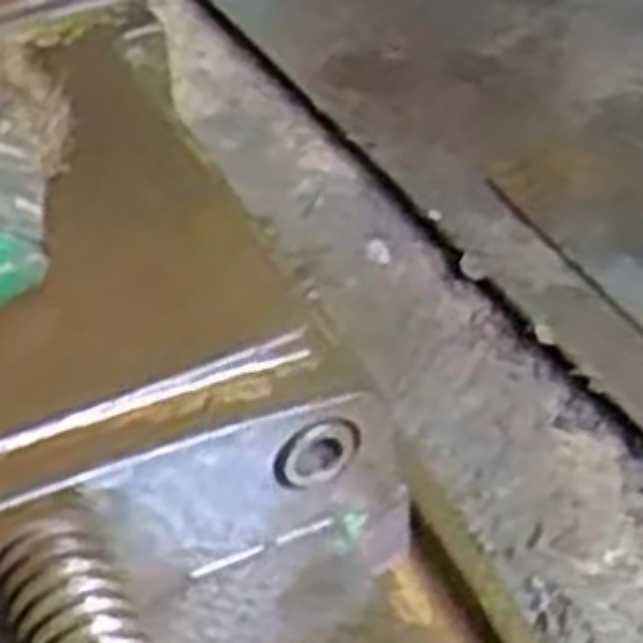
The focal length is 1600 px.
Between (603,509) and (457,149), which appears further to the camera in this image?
(457,149)

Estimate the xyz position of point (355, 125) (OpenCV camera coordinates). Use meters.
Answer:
(0.015, -0.084, 0.683)

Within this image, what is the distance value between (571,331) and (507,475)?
2.54 inches

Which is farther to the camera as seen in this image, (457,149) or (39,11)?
(457,149)

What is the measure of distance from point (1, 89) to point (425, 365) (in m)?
0.22

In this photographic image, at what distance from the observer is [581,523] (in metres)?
0.53

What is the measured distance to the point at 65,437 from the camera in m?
0.38

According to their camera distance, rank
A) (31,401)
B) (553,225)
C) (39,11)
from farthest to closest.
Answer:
(553,225) → (39,11) → (31,401)

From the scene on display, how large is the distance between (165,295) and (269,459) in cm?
5.2

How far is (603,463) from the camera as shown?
54.7 cm

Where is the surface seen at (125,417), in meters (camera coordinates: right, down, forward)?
(-0.047, 0.023, 0.383)

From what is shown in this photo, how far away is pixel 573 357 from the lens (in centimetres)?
57.2

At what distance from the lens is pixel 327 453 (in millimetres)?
404

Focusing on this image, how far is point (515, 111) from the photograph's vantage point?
68.8 centimetres

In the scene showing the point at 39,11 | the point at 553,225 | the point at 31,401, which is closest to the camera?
the point at 31,401

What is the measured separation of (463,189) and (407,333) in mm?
80

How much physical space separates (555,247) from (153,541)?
0.879 feet

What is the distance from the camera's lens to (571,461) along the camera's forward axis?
1.804ft

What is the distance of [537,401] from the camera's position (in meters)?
0.57

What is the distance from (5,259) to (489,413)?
0.23 metres

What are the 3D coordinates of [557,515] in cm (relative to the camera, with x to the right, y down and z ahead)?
(7.9, 6.5, 53.3)

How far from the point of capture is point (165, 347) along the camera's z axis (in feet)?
1.33
